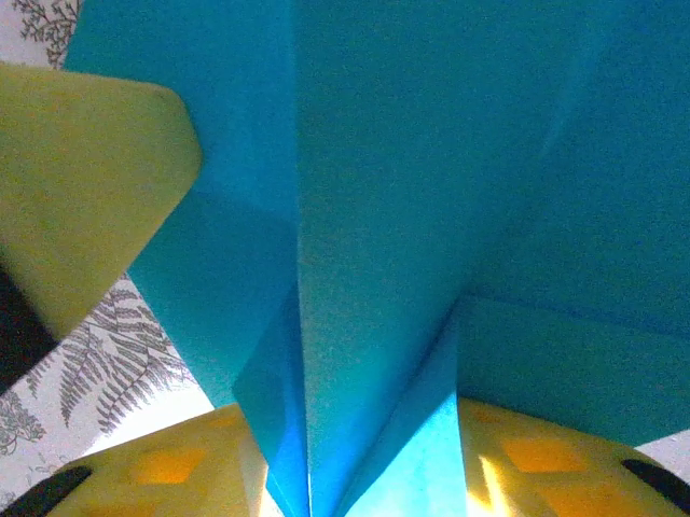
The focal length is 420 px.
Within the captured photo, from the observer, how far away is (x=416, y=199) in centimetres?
6.8

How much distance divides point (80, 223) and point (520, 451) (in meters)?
0.076

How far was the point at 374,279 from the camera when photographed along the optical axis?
0.240 feet

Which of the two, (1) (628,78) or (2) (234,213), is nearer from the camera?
(1) (628,78)

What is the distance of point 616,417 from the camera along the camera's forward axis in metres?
0.074

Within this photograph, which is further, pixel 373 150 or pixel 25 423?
pixel 25 423

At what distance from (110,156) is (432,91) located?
47 mm

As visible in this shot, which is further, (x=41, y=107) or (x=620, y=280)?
(x=620, y=280)

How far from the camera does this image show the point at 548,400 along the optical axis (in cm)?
7.7

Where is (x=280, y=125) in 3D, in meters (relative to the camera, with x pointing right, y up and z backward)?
(-0.012, 0.023, -0.073)

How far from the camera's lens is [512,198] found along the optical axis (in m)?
0.069

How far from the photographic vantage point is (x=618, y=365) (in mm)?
72

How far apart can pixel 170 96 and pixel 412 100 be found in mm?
41

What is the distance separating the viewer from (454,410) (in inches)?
3.16

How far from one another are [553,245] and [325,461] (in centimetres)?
6.5

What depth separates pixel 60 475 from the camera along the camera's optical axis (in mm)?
62

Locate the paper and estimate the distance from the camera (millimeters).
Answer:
[431, 162], 66 millimeters

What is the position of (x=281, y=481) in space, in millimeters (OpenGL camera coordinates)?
(-15, -50, -93)
